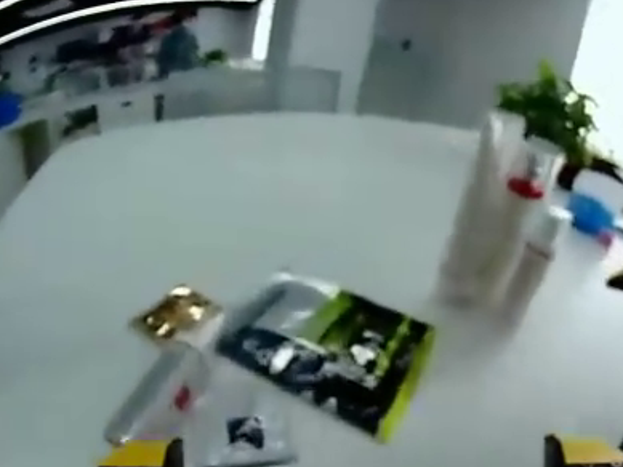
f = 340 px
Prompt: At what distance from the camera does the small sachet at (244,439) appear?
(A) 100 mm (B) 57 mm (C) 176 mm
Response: C

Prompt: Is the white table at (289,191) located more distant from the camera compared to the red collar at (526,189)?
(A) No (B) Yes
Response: B

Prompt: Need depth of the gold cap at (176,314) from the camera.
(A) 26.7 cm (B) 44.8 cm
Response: A

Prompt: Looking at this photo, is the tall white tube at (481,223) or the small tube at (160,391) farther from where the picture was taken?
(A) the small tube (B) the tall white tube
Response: B

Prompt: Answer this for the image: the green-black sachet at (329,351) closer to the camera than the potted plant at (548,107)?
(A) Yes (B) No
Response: A

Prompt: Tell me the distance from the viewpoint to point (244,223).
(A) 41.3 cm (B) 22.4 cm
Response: A

